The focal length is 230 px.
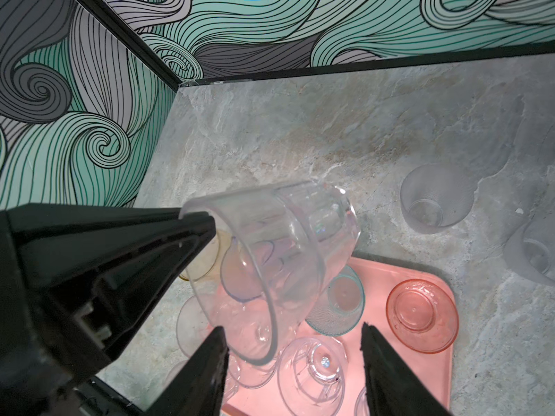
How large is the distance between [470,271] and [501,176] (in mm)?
142

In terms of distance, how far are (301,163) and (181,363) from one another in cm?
41.7

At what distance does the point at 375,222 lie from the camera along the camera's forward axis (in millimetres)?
383

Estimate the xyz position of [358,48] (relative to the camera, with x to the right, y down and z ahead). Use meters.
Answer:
(0.173, -0.316, 0.485)

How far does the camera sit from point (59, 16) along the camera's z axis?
526 millimetres

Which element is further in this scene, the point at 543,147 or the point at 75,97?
the point at 75,97

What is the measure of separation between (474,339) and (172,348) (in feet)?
1.632

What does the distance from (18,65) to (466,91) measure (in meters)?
0.845

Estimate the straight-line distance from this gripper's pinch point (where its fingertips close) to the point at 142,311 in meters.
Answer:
0.078

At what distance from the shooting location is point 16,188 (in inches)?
20.07

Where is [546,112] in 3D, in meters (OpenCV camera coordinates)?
(0.407, -0.134, 0.330)

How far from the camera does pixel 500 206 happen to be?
32.1cm

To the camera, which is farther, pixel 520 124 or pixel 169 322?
pixel 169 322

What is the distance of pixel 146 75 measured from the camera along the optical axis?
2.304 feet

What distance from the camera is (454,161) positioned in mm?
362

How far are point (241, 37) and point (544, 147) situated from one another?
0.598m

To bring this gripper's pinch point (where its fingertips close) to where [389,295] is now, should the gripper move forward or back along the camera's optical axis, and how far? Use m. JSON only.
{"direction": "forward", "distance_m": 0.244}

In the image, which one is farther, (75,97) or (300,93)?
(75,97)

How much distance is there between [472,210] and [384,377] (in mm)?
371

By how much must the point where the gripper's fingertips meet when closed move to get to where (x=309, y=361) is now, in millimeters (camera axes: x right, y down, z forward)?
(44, 171, 265)

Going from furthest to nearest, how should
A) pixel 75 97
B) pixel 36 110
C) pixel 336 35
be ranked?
pixel 75 97 → pixel 36 110 → pixel 336 35

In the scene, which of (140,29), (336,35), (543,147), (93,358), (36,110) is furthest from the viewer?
(140,29)

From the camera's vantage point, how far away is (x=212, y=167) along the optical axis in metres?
0.558

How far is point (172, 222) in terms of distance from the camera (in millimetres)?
121

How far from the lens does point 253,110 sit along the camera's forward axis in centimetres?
56.0

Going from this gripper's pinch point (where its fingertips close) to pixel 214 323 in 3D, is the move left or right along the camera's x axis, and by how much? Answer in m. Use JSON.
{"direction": "left", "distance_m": 0.051}

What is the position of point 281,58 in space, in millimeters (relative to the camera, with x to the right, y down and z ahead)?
(10, -337, 563)
